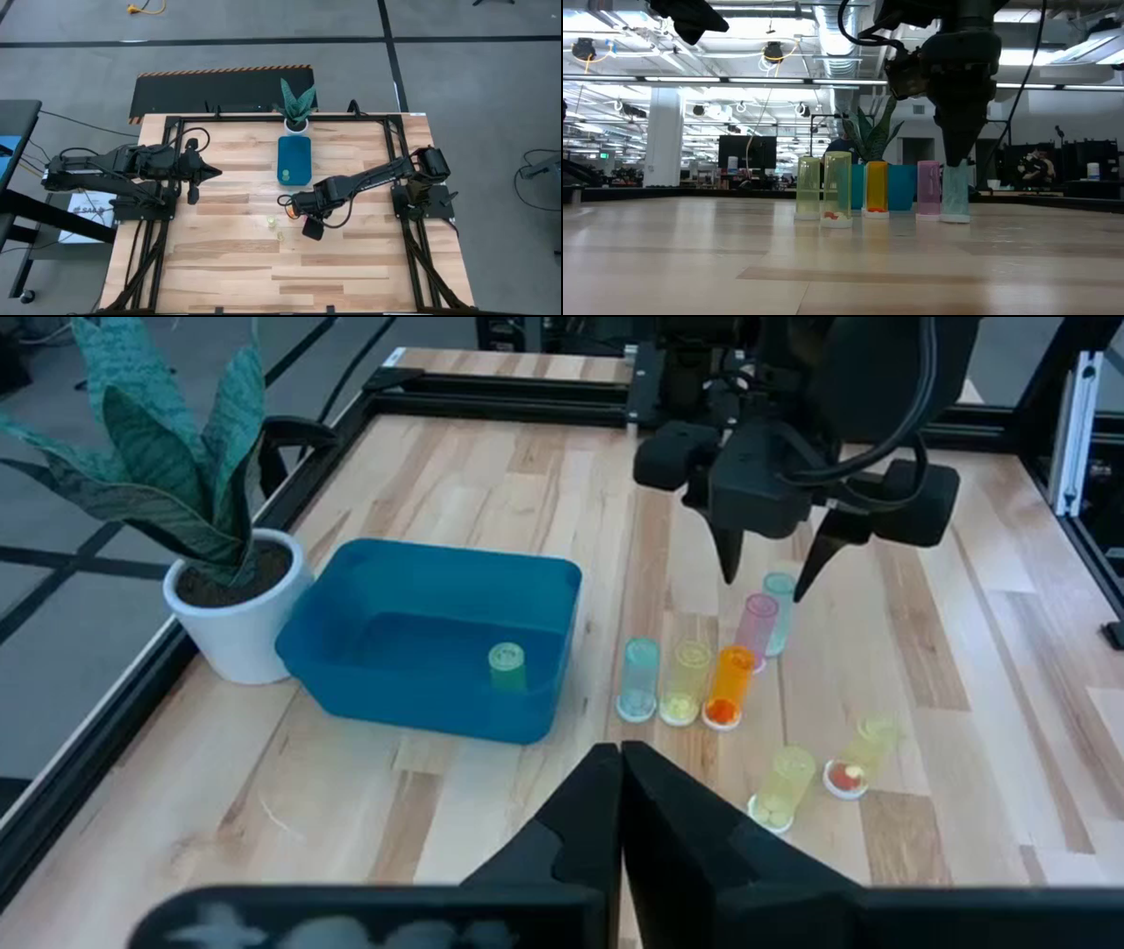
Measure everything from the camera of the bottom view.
Query: Relative to the TCP, is the basket located at (443, 640) off to the right?
Result: no
Query: The basket located at (443, 640): still ahead of the fingertips after they advance 700 mm in the direction they face?
Result: no
